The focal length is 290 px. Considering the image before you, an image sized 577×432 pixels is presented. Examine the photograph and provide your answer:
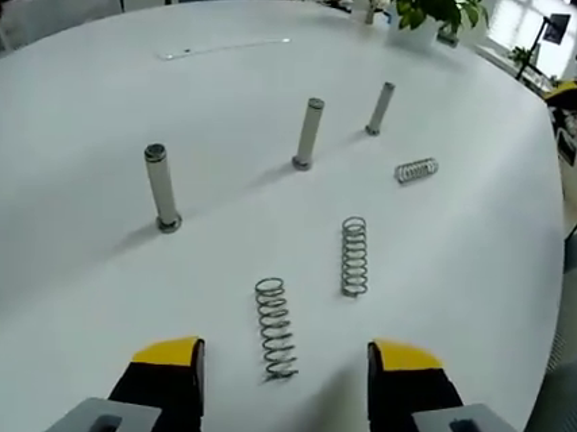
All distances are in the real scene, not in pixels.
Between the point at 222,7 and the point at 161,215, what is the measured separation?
2.842 feet

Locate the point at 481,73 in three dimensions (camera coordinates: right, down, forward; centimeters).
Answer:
(72.7, -53.6, 79.5)

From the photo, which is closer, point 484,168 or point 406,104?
point 484,168

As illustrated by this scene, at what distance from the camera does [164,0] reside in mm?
1936

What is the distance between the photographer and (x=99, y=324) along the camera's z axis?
12.1cm

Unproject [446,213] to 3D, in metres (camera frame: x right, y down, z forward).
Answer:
(0.137, -0.001, 0.222)

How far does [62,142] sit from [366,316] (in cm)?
29.9

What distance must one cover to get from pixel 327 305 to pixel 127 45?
21.51 inches

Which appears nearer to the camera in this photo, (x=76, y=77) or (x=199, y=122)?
(x=199, y=122)

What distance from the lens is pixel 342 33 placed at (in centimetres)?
62.2

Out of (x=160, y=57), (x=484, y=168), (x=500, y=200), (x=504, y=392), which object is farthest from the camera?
(x=160, y=57)

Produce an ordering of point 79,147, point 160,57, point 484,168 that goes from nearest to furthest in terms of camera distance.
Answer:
point 79,147, point 484,168, point 160,57

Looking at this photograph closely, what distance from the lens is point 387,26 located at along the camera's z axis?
36.41 inches

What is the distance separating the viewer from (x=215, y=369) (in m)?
0.121

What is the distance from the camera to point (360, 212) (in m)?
0.205

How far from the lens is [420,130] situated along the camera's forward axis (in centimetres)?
31.5

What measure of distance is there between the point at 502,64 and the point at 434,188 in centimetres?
343.6

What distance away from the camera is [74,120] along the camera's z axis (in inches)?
9.13

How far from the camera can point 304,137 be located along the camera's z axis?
205mm

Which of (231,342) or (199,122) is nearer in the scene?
(231,342)

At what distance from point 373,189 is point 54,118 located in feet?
1.149

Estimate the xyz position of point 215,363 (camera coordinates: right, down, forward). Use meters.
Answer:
(-0.036, 0.072, 0.123)

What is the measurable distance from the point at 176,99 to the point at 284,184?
0.169m
